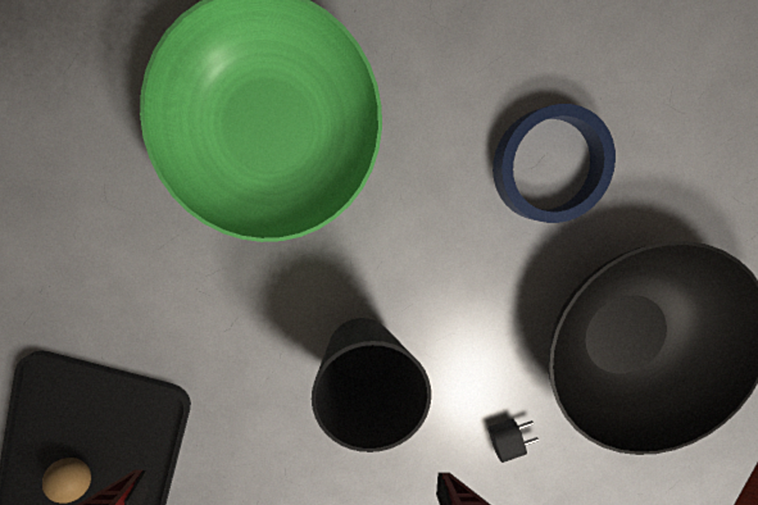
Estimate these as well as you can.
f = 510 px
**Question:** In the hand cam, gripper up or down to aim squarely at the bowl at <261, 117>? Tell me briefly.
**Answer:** Up, as the camera sees it.

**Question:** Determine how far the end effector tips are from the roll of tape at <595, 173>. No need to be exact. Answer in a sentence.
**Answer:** The roll of tape is 390 mm away.

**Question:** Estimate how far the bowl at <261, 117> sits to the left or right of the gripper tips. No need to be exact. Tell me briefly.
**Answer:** 43 mm left to line up with the bowl at <261, 117>.

